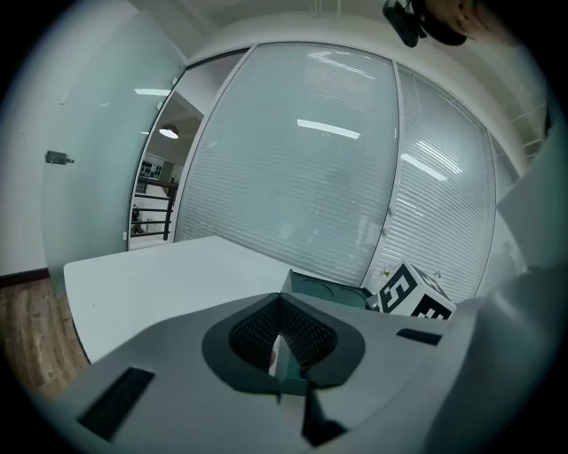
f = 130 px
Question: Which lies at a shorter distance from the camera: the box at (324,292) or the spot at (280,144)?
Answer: box at (324,292)

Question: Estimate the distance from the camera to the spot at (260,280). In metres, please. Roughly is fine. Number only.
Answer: 0.41

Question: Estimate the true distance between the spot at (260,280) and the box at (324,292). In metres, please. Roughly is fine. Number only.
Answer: 0.20

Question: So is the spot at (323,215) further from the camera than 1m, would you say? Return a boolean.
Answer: false

